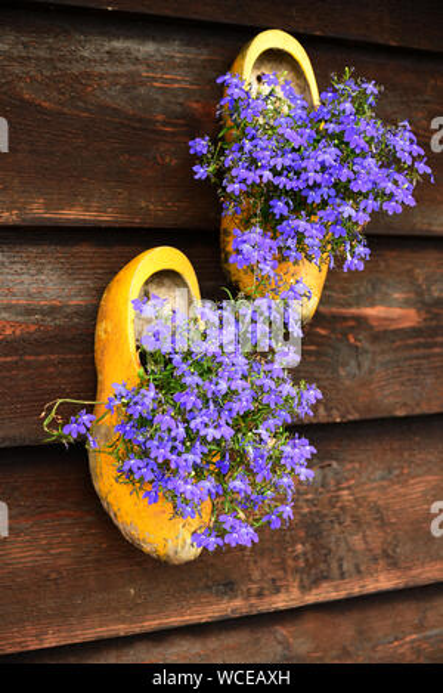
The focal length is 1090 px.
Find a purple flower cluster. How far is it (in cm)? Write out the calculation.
Pixel: (210, 430)
Opposite edges: (136, 303), (287, 522)
Size in the image = √((287 - 136)² + (522 - 303)²) = 266 px
True size ≈ 22.8 cm
Distance = focal length × true size / size in the image = 1090 × 22.8 / 266 = 93.4 cm
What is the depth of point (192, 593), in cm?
106.9
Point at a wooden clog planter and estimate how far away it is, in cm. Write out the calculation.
Pixel: (124, 371)
Opposite edges: (133, 262), (145, 551)
Size in the image = √((145 - 133)² + (551 - 262)²) = 289 px
True size ≈ 25.9 cm
Distance = focal length × true size / size in the image = 1090 × 25.9 / 289 = 97.7 cm
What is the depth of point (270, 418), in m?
0.957
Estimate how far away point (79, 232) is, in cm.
100.3
